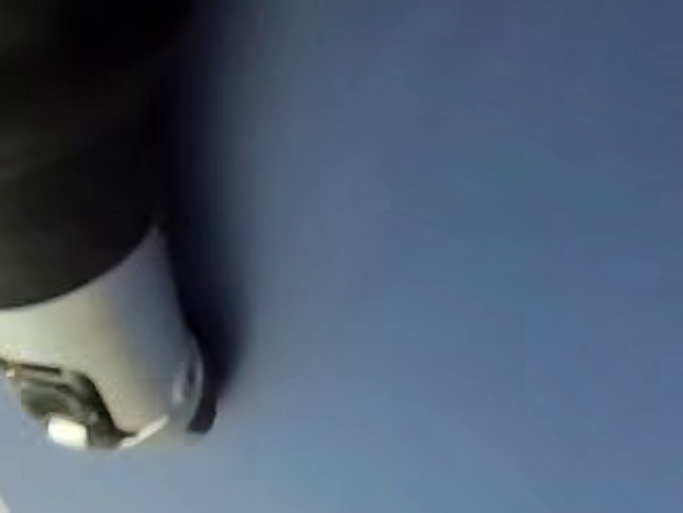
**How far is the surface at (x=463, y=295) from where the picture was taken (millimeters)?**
85

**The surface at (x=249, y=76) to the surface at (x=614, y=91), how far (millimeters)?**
38

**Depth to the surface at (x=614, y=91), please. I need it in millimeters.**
66

